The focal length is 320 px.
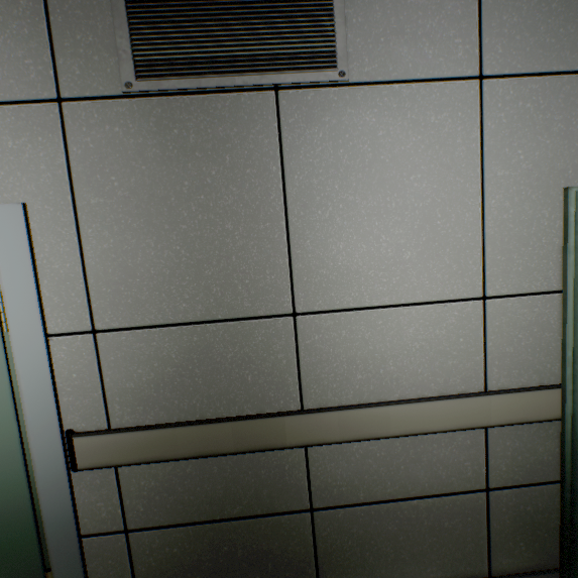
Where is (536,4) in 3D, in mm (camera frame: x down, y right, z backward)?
(-1260, 1097, -1401)

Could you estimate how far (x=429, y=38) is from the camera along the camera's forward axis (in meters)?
1.41

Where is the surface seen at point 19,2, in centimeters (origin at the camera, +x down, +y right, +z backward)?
(-117, -110, -136)

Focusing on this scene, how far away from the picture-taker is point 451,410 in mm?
1527

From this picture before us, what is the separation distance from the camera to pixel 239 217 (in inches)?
57.8

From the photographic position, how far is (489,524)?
1648mm

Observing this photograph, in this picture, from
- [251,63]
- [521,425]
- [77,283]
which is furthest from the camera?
[521,425]

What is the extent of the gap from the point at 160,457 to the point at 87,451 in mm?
331

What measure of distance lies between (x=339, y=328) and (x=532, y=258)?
986 millimetres

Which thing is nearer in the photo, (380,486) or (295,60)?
(295,60)

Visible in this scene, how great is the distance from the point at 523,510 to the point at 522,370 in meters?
0.76

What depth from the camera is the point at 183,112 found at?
1418 millimetres

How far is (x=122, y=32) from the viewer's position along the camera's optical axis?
137cm

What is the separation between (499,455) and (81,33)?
8.98 ft

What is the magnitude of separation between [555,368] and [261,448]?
1.51 m

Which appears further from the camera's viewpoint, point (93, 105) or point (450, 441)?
point (450, 441)

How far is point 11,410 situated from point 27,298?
532 mm

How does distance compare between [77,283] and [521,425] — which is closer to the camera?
[77,283]

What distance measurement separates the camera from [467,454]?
1606mm

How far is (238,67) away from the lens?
4.57ft

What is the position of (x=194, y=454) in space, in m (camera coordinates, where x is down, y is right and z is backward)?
(0.77, -0.44, -1.52)

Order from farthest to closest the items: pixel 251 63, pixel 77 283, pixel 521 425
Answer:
pixel 521 425, pixel 77 283, pixel 251 63

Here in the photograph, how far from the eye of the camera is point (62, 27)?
1.38m
